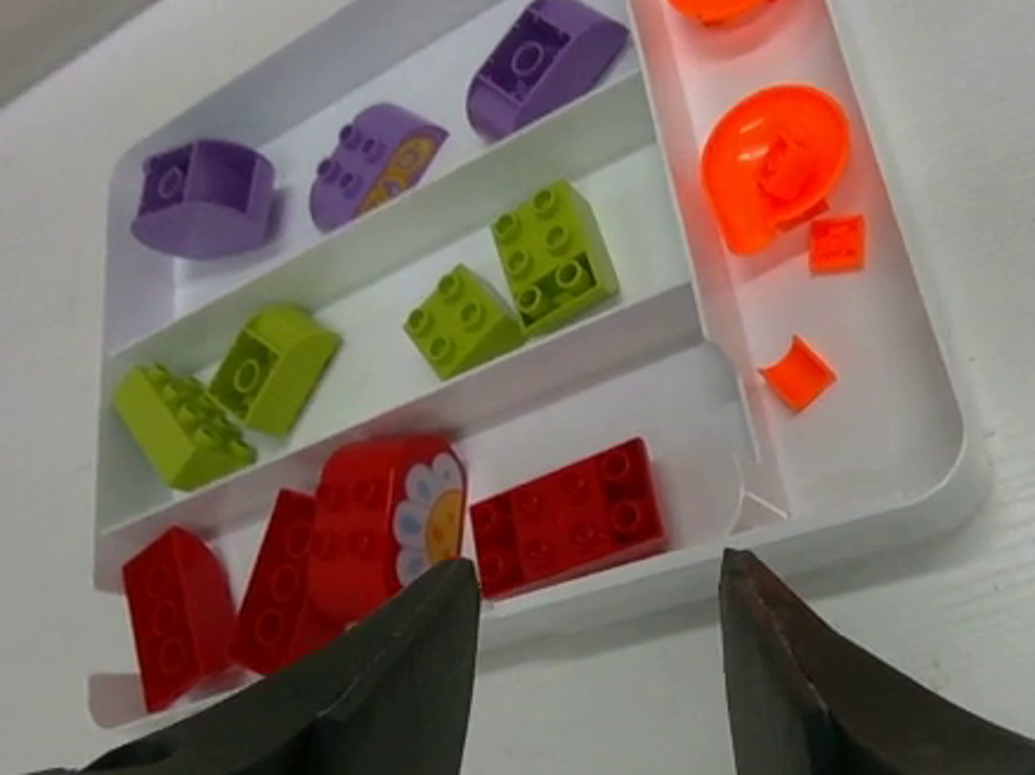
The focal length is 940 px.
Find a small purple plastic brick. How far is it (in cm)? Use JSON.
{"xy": [381, 157], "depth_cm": 36.2}
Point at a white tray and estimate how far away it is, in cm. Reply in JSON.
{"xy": [870, 471], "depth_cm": 26.5}
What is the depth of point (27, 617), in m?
0.427
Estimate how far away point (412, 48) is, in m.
0.395
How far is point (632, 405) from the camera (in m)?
0.303
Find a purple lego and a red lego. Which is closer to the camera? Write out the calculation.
Purple lego: pixel (561, 46), depth ≈ 34.0 cm
Red lego: pixel (582, 518), depth ≈ 27.8 cm
Comparison: 27.8 < 34.0
Closer: red lego
